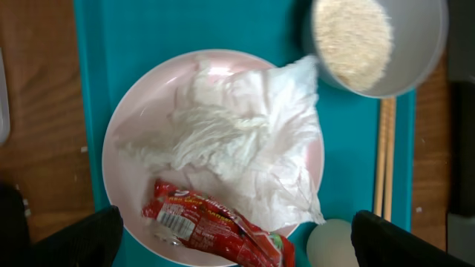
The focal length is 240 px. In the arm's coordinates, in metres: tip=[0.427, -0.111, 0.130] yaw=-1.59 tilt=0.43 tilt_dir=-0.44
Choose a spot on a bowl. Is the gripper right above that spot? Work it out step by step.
Bowl: at (419, 17)
Where the gripper would land: (210, 161)
Error right in the image ~ 0.173 m
Error up in the image ~ 0.127 m
Image right, in the arm's axes = (cos(yaw), sin(yaw)) = (cos(-1.59), sin(-1.59)) = (-0.019, -1.000)
Image up, in the arm's axes = (-sin(yaw), cos(yaw)) = (1.000, -0.019)
Move = error right * image right + error up * image up = 0.173 * (-0.019, -1.000) + 0.127 * (1.000, -0.019) = (0.124, -0.175) m
New position = tip + move = (0.427, -0.111) + (0.124, -0.175) = (0.551, -0.286) m
Length of the move = sqrt(0.124**2 + (-0.175)**2) = 0.214 m
Lined up (within 0.02 m)? 0.214 >= 0.02, so no
